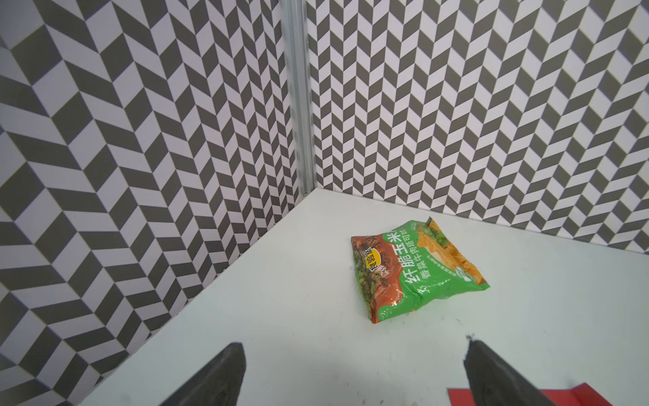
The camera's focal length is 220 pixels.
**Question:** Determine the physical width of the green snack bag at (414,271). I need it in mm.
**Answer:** The span of the green snack bag at (414,271) from edge to edge is 133 mm.

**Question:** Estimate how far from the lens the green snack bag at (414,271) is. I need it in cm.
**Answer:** In this image, the depth of the green snack bag at (414,271) is roughly 26.5 cm.

